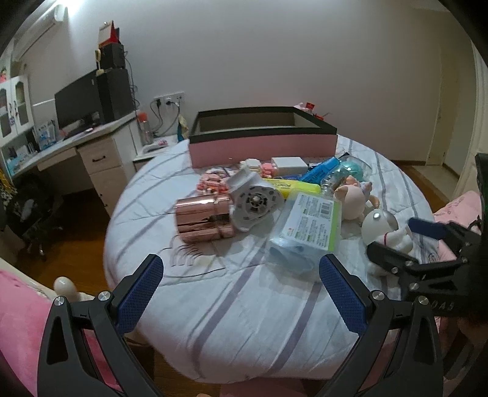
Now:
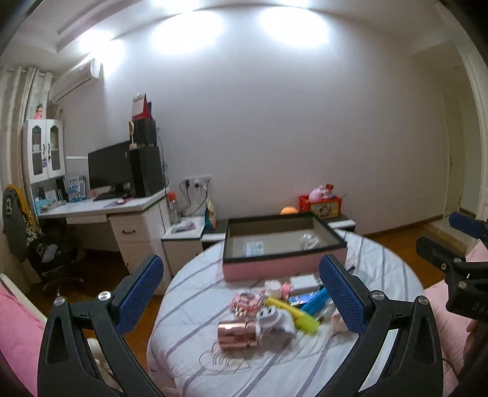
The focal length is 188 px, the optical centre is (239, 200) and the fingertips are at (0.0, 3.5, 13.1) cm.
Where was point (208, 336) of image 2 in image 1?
[168, 228]
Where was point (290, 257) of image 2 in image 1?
[271, 136]
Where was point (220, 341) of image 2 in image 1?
[180, 230]
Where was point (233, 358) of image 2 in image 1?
[200, 255]
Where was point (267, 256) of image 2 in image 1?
[242, 131]
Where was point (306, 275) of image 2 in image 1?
[291, 157]
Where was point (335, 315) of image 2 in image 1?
[339, 190]
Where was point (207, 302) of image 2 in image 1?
[169, 190]
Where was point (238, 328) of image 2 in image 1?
[204, 205]
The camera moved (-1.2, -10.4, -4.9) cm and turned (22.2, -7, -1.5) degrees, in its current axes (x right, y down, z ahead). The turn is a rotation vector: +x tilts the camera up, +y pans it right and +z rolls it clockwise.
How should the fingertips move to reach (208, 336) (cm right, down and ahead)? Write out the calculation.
Same point in image 1: (168, 228)
Lens distortion: too large to triangulate
Depth ~ 23.2 cm
Right of the camera ~ -4.7 cm
Down from the camera ~ 20.8 cm
From the fingertips = (right, down, depth) - fingertips = (-4.7, 20.8, 23.2) - (0.0, 3.5, 13.1) = (-4.7, 17.3, 10.1) cm
Between the fingers? no
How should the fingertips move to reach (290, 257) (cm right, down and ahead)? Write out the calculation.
Same point in image 1: (271, 136)
Lens distortion: too large to triangulate
Depth ~ 36.4 cm
Right of the camera ~ 10.5 cm
Down from the camera ~ 11.7 cm
From the fingertips = (right, down, depth) - fingertips = (10.5, 11.7, 36.4) - (0.0, 3.5, 13.1) = (10.5, 8.2, 23.3) cm
Between the fingers? no
